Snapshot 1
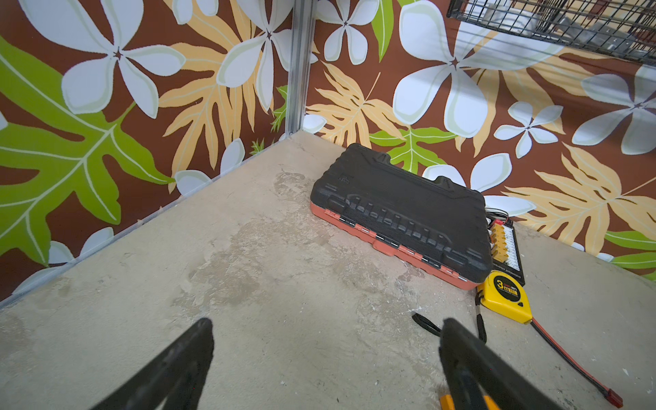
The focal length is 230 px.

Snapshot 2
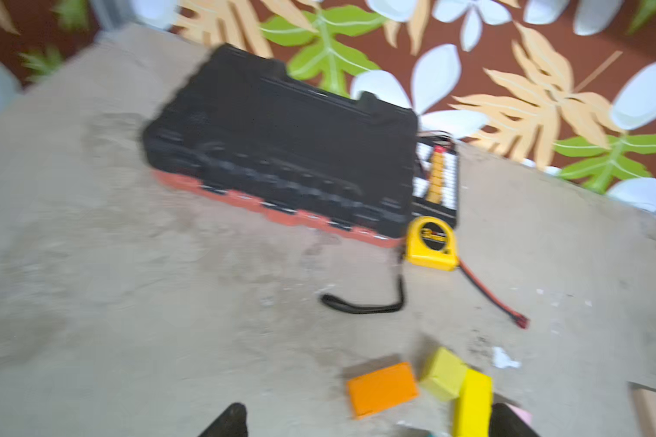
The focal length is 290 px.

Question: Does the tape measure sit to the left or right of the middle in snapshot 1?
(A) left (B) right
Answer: (B) right

